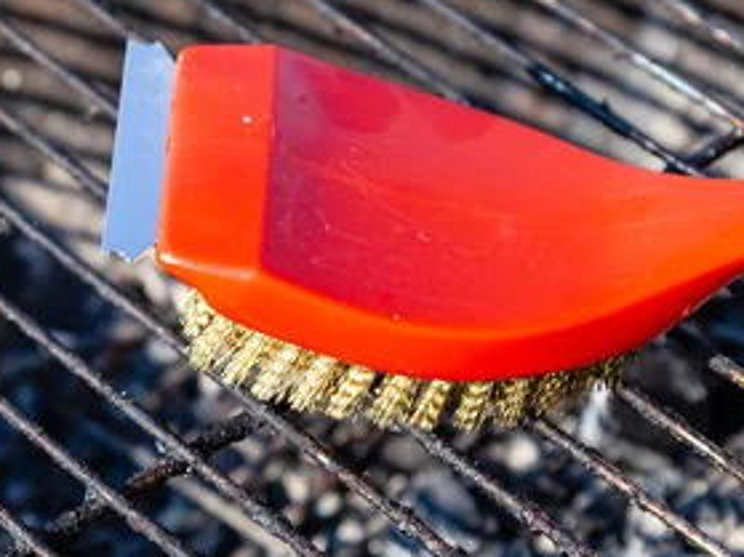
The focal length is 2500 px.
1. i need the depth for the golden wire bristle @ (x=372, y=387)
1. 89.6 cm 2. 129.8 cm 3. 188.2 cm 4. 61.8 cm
4
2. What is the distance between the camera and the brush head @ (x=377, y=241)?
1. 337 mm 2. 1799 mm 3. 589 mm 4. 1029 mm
3
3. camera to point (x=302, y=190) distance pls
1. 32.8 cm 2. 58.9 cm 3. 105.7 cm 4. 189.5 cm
2
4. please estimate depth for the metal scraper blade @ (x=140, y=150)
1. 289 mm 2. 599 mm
2
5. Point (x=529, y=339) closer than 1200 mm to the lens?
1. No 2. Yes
2
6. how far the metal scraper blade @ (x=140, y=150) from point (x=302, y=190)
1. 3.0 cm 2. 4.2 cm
2
